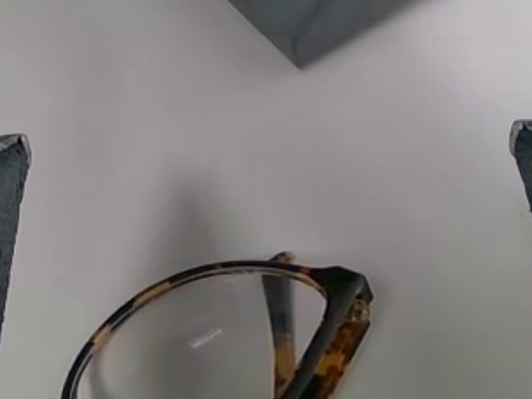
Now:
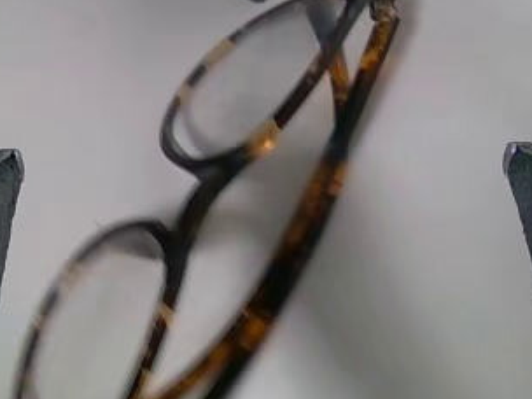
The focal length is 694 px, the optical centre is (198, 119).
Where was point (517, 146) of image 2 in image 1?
on the gripper
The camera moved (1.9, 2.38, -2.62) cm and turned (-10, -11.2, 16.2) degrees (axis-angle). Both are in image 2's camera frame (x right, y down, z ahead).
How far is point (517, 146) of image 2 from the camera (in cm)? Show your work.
Match in image 1: it moves with the camera, so can't triangulate
Depth ≈ 10.1 cm
